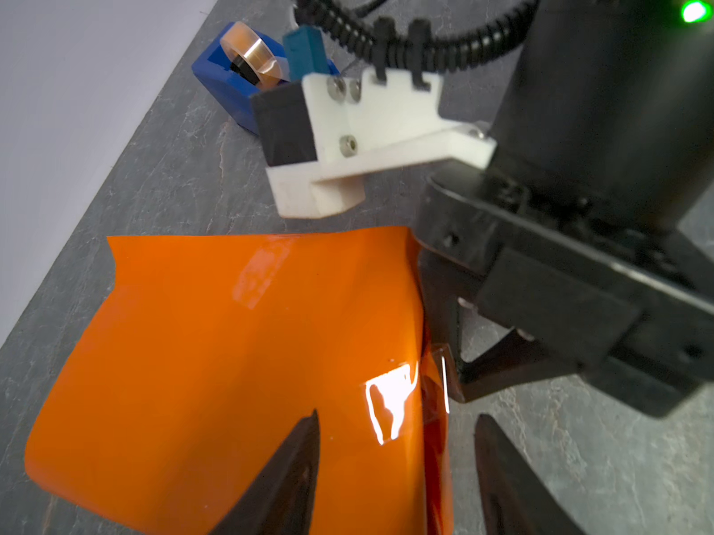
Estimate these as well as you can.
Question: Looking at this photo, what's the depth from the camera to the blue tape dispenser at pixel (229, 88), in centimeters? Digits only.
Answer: 26.0

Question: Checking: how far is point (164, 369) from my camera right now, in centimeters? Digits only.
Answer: 16.6

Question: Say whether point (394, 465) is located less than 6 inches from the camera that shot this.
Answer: Yes.

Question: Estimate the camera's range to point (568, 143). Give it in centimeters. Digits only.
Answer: 6.3

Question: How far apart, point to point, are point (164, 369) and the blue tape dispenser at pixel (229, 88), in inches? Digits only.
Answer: 8.2

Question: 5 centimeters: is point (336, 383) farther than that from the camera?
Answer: Yes.

